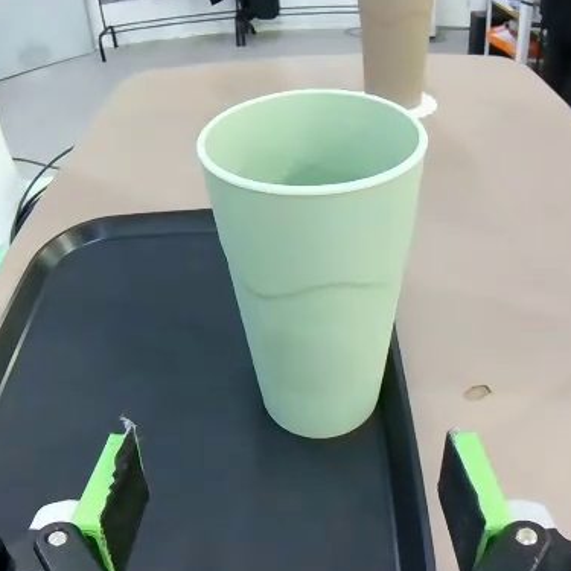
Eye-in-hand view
[request] The pale green cup @ x=315, y=252 width? In mm, please. No need to be exact. Just the number.
[reply] 74
[request] Which is the more distant of the pale green cup @ x=315, y=252 and the black tray @ x=142, y=367?
[reply] black tray
[request] Quick check: how far is the black tray @ x=142, y=367 from the pale green cup @ x=315, y=252? In mm, please. No need to be exact. Just the number.
[reply] 184
